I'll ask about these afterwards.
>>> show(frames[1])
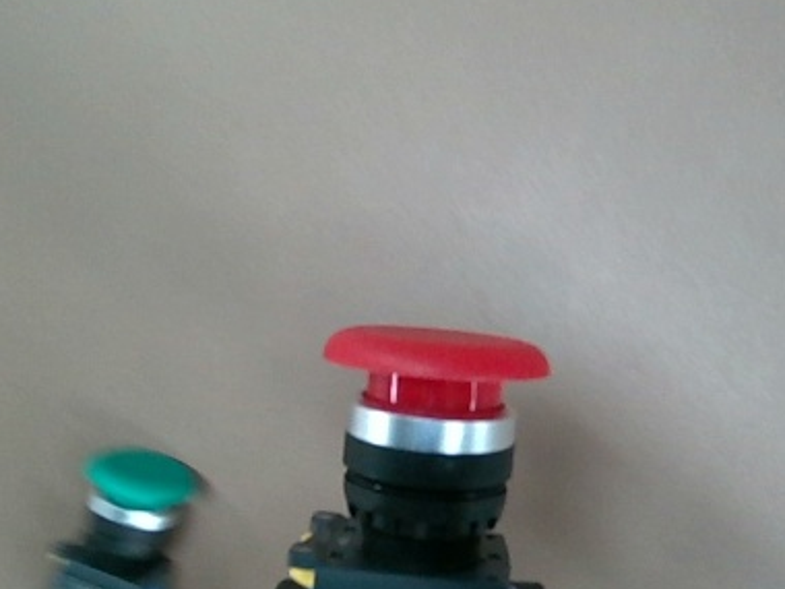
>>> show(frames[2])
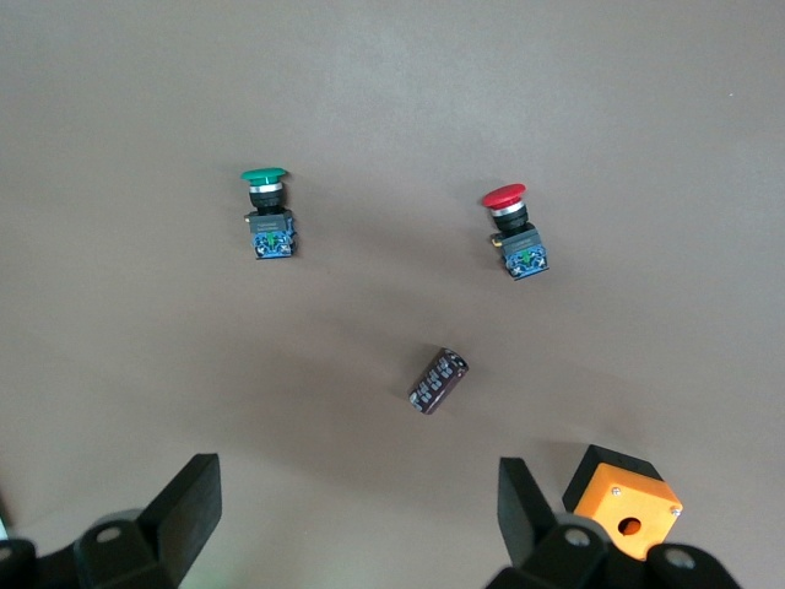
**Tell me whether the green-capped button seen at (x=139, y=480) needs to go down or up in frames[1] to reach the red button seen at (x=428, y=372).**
up

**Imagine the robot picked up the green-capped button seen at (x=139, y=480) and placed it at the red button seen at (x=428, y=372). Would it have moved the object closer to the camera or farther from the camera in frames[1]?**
closer

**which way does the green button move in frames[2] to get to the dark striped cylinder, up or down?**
down

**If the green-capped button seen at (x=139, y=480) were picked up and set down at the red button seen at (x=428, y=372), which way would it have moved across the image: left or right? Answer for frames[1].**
right

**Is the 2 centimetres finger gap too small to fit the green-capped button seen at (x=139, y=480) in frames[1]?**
yes

